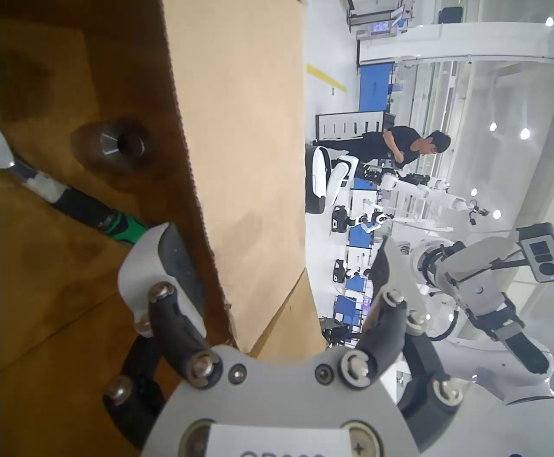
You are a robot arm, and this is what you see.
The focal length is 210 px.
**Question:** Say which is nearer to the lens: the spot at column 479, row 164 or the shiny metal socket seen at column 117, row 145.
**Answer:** the shiny metal socket seen at column 117, row 145

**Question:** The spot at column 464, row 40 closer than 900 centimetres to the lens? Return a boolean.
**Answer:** true

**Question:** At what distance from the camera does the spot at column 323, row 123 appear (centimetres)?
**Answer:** 274.2 centimetres

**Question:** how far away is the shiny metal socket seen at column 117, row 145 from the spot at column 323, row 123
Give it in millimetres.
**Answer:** 3001 millimetres

